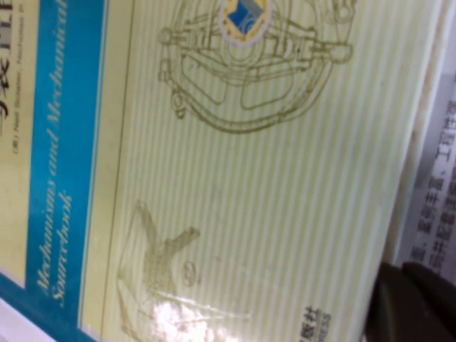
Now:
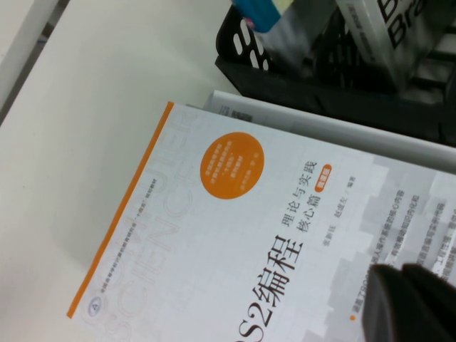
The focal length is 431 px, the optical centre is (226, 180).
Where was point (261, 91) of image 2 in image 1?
out of view
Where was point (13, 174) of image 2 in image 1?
out of view
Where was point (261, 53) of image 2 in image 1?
out of view
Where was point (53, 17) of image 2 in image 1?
out of view
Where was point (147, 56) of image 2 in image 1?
out of view
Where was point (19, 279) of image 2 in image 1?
out of view
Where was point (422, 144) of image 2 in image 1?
out of view
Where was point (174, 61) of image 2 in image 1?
out of view
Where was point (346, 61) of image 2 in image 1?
out of view
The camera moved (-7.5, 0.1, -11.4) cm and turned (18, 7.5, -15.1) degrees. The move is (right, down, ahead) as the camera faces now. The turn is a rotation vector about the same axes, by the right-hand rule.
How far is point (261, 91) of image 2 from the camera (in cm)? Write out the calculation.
In image 1: out of view, so can't triangulate
Depth by eye ≈ 33.7 cm
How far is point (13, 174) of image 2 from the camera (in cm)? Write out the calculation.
In image 1: out of view, so can't triangulate
Depth by eye ≈ 52.6 cm
